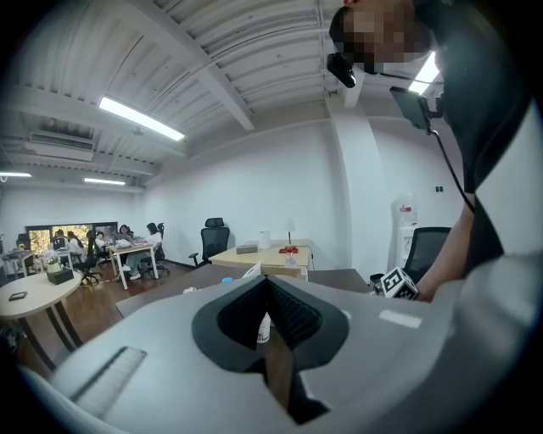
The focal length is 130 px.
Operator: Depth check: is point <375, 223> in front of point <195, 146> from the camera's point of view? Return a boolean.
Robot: True
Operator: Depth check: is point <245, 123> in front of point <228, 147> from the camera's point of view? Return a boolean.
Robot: True
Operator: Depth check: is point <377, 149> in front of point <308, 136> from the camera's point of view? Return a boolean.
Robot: True
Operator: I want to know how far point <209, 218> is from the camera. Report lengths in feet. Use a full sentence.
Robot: The camera is separated from point <209, 218> by 7.7 ft.
